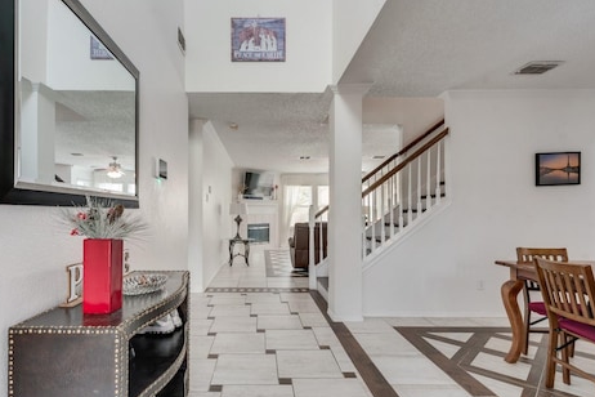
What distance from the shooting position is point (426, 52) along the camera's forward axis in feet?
10.8

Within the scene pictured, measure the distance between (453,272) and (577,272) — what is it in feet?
6.67

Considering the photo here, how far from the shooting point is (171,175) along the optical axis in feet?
10.4

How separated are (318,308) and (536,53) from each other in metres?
3.41

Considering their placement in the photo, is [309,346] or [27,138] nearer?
[27,138]

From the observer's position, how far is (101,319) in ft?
3.76

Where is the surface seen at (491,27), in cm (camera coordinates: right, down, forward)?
(147, -132, 292)

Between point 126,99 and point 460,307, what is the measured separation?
13.5 ft

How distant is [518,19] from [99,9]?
9.47ft

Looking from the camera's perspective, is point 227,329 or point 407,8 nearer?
point 407,8

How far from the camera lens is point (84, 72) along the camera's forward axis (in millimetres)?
1567

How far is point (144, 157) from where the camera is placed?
8.01 ft

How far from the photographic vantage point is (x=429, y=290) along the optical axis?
166 inches

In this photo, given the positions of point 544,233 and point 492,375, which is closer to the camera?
point 492,375

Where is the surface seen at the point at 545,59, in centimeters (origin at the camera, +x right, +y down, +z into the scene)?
(231, -130, 362)

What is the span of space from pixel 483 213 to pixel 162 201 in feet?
12.0

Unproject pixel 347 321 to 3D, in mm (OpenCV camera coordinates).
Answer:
(523, 1370, 3848)

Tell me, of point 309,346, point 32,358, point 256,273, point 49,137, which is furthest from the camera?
point 256,273

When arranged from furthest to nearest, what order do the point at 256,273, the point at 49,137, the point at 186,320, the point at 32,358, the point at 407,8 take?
the point at 256,273
the point at 407,8
the point at 186,320
the point at 49,137
the point at 32,358

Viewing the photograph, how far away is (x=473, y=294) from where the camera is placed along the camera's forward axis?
14.0 ft

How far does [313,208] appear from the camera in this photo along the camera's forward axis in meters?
5.74

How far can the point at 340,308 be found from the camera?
12.7 feet

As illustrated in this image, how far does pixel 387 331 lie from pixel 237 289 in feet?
8.30
